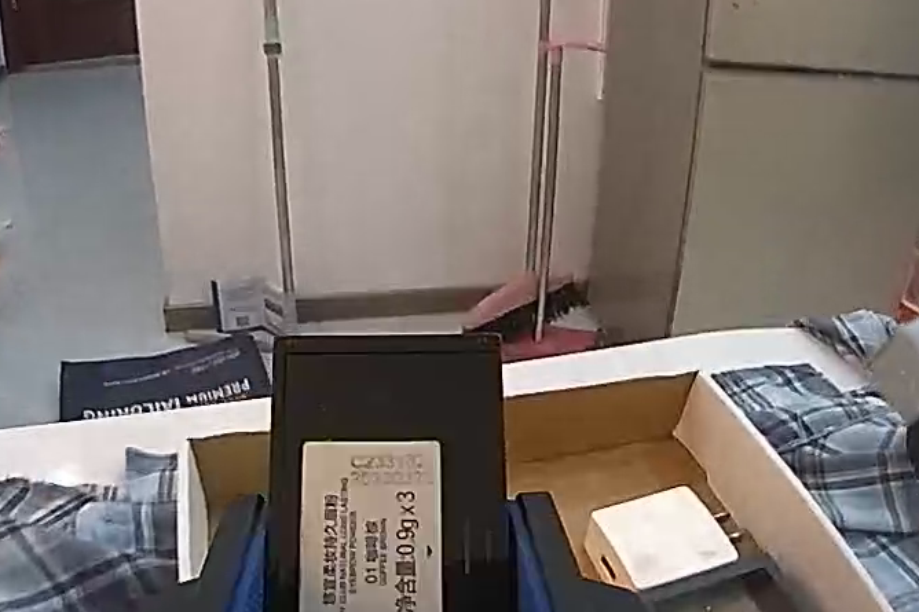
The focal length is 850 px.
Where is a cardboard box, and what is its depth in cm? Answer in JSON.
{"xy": [622, 439], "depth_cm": 38.6}
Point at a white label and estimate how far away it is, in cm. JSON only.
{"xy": [370, 501], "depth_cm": 11.2}
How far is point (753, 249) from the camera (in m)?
1.362
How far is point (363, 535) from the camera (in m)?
0.110
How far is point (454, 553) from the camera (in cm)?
10.8
